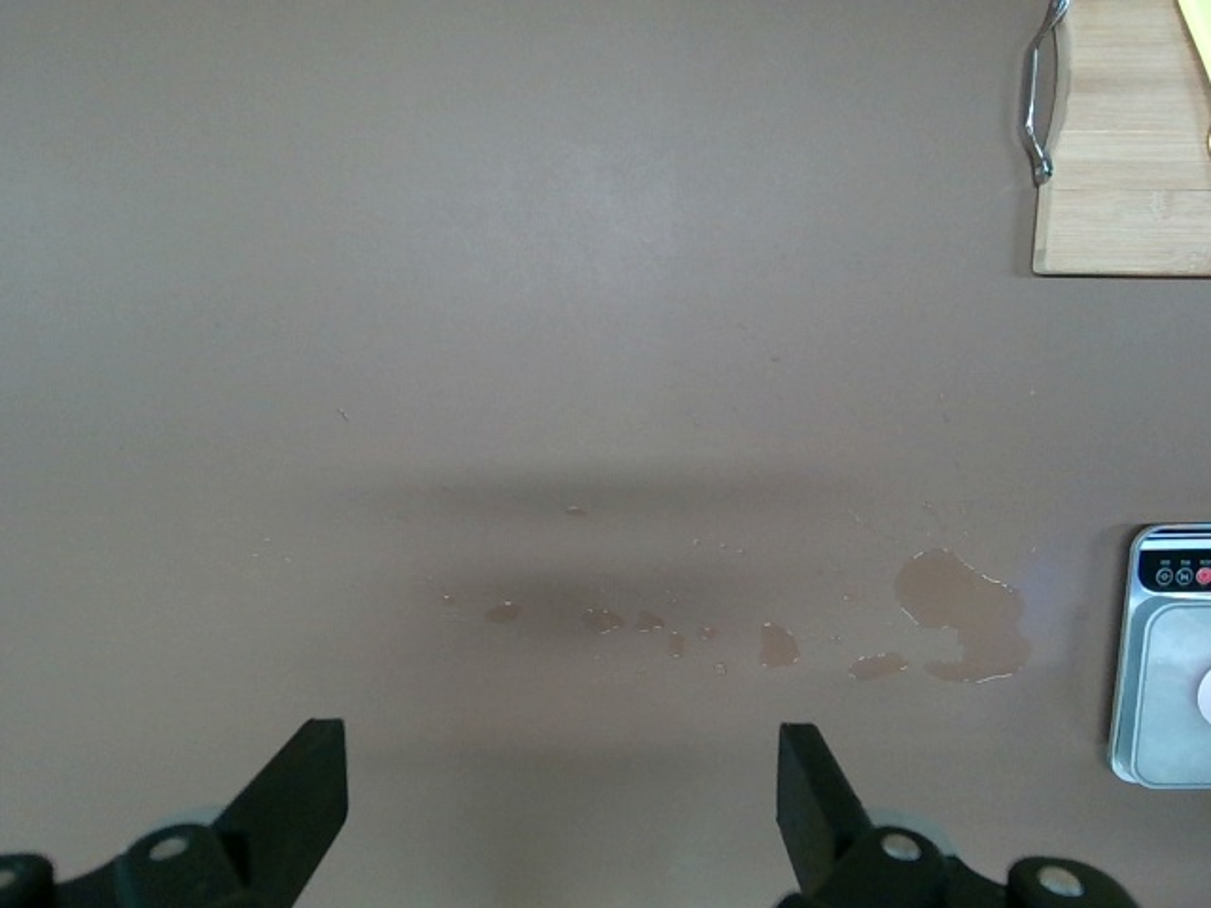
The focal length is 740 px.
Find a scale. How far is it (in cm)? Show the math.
Location: (1162, 695)
Endpoints: (1160, 526), (1160, 787)
Size in the image = 787 - 526 = 261 px
Real size ≈ 19.8 cm
Depth = focal length × real size / size in the image = 740 × 19.8 / 261 = 56.1 cm
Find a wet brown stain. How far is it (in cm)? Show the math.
Location: (943, 591)
Endpoints: (934, 627), (1016, 593)
Size in the image = √((1016 - 934)² + (627 - 593)²) = 89 px
Real size ≈ 6.7 cm
Depth = focal length × real size / size in the image = 740 × 6.7 / 89 = 55.7 cm
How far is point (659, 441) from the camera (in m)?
0.528
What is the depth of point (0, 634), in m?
0.551
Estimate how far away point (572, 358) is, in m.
0.516
